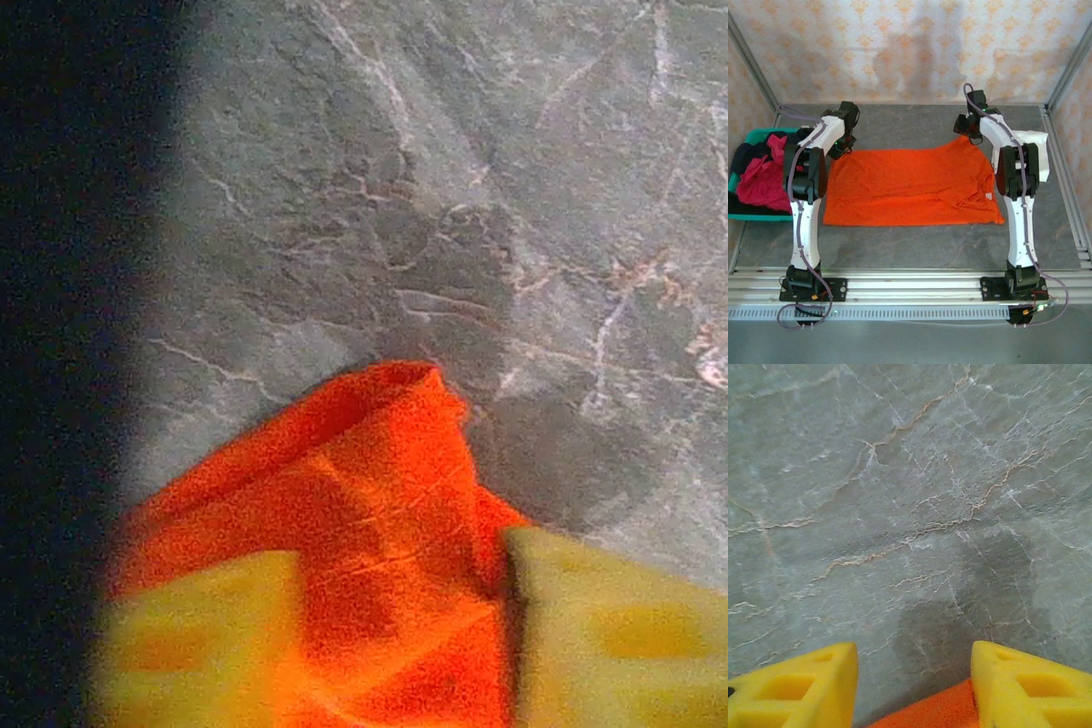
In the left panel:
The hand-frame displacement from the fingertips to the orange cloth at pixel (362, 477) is 5 mm to the left, 6 mm up and 11 mm forward.
